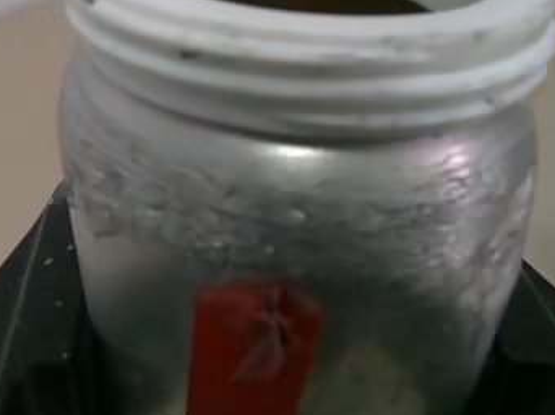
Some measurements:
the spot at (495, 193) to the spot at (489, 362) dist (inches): 0.8
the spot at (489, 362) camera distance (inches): 2.7
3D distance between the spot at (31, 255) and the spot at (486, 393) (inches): 1.9
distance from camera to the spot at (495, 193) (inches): 2.3
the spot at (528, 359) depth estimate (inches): 2.6
